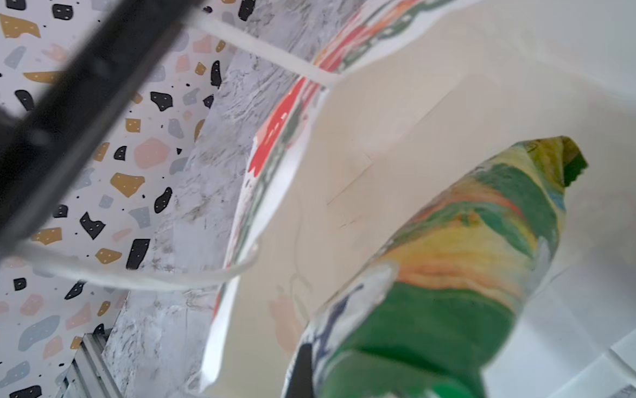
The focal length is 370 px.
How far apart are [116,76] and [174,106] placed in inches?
26.33

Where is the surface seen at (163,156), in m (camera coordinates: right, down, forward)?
(-0.291, -0.078, 0.685)

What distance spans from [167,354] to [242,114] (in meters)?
0.34

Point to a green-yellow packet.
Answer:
(455, 270)

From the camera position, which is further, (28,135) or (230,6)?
(230,6)

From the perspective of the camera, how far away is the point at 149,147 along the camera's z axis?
66.4cm

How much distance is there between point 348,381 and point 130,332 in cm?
61.1

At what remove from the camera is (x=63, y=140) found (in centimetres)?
6.3

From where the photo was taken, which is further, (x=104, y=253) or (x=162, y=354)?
(x=104, y=253)

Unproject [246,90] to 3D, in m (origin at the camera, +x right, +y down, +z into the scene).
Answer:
(-0.118, -0.171, 0.590)

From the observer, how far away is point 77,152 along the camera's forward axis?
6.6 centimetres

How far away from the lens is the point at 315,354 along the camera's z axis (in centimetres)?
9.0

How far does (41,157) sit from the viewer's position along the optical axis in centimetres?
6.2

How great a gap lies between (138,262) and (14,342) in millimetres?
200

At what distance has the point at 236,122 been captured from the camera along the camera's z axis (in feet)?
1.91

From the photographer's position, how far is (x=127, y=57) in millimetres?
65

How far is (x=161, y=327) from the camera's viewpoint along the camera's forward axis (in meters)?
0.55

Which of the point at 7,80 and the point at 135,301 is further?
the point at 135,301
